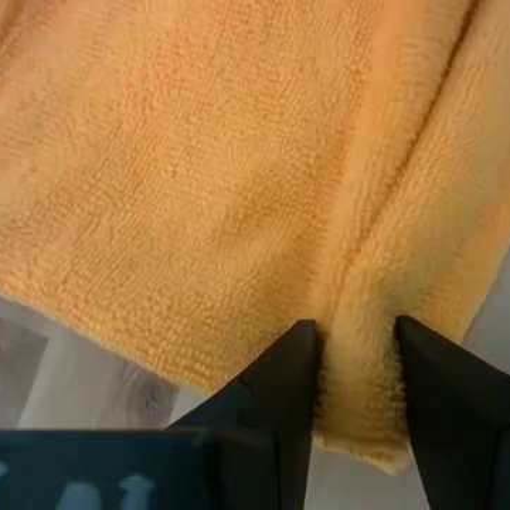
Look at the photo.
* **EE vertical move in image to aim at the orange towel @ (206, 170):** Up
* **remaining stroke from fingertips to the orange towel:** 3 centimetres
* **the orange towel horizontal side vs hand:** Left
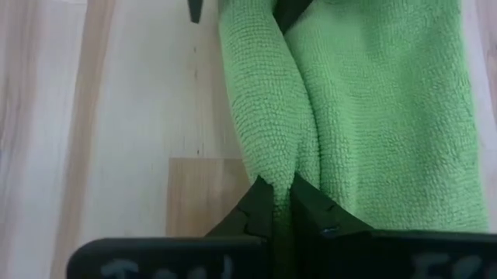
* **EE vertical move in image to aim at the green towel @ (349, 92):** Up
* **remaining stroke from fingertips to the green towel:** 2 centimetres
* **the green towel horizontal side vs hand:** Right
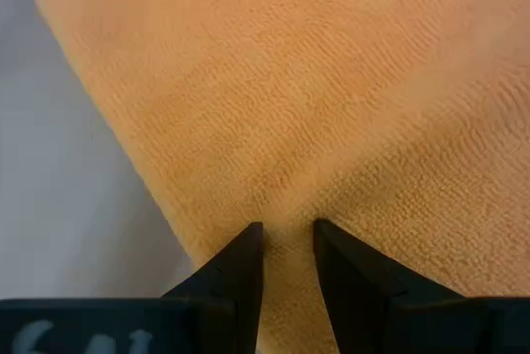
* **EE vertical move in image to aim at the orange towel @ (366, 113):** Up
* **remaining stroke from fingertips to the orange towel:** 1 centimetre
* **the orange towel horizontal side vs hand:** Right
